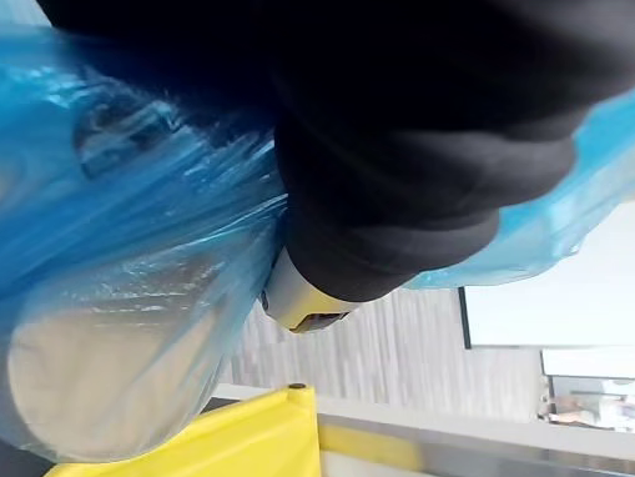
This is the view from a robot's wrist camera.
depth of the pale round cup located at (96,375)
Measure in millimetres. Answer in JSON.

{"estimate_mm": 85}

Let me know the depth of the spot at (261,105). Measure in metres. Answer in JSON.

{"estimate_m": 0.076}

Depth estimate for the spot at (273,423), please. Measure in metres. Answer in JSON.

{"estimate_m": 0.367}

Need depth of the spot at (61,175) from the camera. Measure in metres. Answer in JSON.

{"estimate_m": 0.069}

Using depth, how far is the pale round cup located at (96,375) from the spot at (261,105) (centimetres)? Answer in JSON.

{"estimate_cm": 7.2}

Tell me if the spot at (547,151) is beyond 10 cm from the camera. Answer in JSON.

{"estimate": false}

